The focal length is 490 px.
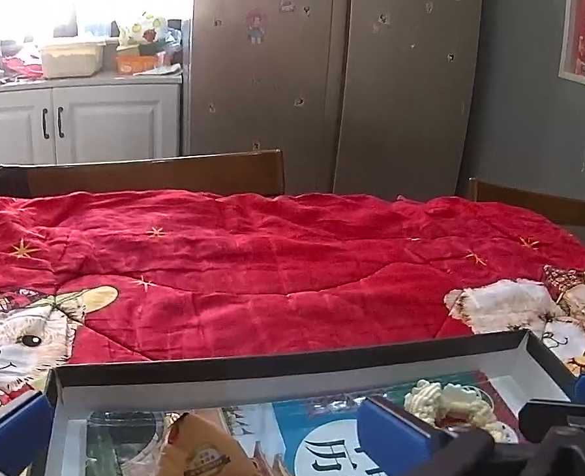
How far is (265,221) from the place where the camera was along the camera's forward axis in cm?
53.2

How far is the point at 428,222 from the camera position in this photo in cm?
58.6

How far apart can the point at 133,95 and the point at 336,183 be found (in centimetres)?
77.0

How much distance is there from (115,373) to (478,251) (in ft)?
1.432

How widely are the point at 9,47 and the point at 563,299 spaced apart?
206.9 centimetres

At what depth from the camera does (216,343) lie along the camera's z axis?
333mm

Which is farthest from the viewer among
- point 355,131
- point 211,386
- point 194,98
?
point 355,131

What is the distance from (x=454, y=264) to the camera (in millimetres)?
495

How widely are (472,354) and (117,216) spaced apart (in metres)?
0.377

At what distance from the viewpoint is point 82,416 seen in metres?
0.234

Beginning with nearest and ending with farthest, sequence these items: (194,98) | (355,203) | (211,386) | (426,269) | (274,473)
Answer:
(274,473)
(211,386)
(426,269)
(355,203)
(194,98)

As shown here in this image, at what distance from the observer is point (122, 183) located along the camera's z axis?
0.707 meters

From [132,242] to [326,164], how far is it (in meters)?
1.093

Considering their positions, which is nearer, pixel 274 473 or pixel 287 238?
pixel 274 473

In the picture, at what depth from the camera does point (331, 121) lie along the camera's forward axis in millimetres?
1436

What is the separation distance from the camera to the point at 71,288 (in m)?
0.372

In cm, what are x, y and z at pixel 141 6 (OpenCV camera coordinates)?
(-60.6, -100.9, 184.4)

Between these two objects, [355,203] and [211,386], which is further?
[355,203]

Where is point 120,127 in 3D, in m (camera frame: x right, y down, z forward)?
(-0.601, -0.403, 1.627)

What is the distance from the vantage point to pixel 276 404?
10.66 inches

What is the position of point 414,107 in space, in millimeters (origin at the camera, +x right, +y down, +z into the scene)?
(396, -415, 1481)

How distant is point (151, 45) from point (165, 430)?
1733mm

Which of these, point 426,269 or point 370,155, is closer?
point 426,269
